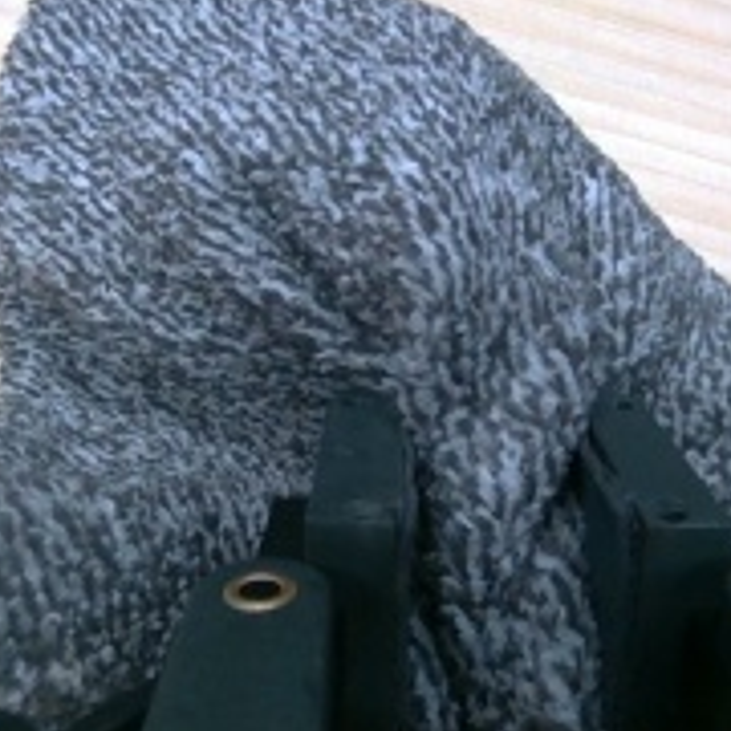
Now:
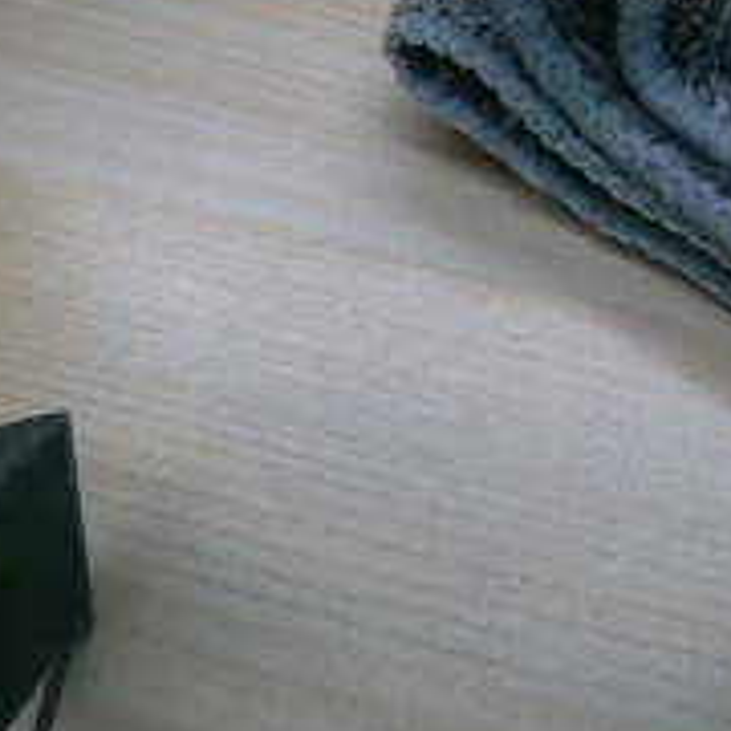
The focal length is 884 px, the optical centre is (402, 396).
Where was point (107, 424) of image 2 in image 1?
out of view
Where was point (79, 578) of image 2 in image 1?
on the gripper
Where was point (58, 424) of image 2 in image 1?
on the gripper
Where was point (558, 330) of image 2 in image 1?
out of view
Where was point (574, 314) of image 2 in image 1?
out of view
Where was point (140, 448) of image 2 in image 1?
out of view
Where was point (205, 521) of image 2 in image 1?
out of view
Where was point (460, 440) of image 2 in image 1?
out of view
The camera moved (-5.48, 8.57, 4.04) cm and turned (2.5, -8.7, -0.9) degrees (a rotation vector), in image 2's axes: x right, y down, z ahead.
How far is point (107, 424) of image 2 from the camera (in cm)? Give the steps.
Match in image 1: out of view, so can't triangulate
Estimated depth ≈ 11.1 cm
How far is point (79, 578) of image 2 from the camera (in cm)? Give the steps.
Match in image 1: it moves with the camera, so can't triangulate
Estimated depth ≈ 8.5 cm
